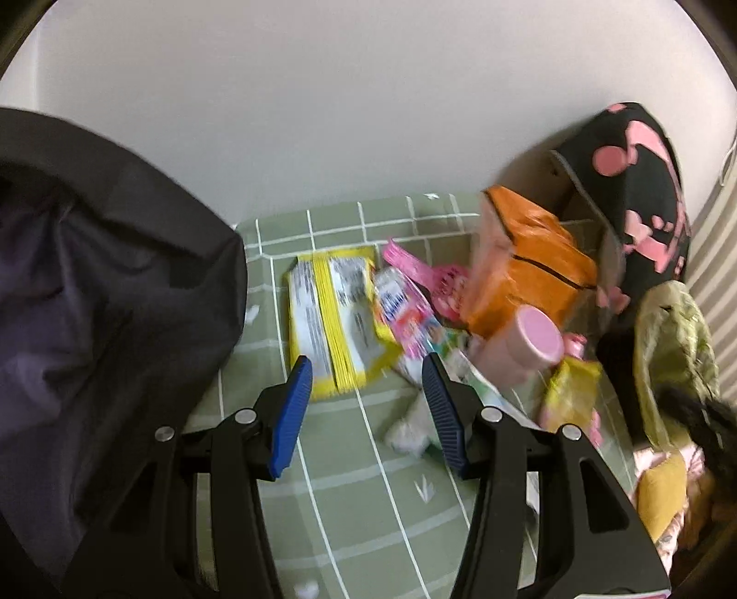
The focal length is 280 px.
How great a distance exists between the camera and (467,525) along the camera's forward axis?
0.453 feet

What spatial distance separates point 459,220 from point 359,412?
0.20 metres

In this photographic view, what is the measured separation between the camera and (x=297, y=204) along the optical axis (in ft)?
0.81

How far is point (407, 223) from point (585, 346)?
0.884 feet

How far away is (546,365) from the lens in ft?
0.58

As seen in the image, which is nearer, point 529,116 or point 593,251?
point 529,116

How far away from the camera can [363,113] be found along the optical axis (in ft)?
0.63

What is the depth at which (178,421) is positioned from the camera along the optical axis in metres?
0.13

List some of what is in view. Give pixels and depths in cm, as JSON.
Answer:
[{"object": "wrappers", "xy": [341, 317], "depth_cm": 19.9}]

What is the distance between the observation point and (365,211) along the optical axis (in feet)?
0.83

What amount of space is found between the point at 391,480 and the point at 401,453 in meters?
0.02

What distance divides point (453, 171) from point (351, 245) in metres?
0.13

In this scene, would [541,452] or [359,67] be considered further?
[359,67]

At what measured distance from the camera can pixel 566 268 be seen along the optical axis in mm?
208

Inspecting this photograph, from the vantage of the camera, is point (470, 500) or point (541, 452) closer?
point (541, 452)

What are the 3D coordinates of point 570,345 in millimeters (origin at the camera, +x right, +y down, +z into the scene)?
(215, 51, 236)

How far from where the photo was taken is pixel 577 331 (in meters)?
0.27

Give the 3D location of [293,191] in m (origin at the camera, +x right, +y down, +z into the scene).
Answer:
(-0.064, -0.093, 0.235)
